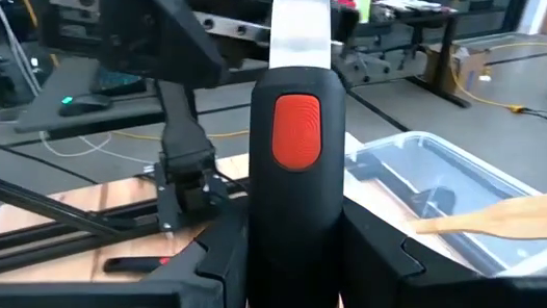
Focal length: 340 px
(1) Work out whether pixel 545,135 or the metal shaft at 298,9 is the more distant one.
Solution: pixel 545,135
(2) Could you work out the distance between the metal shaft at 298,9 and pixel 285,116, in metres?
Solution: 0.04
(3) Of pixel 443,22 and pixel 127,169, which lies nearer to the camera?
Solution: pixel 127,169
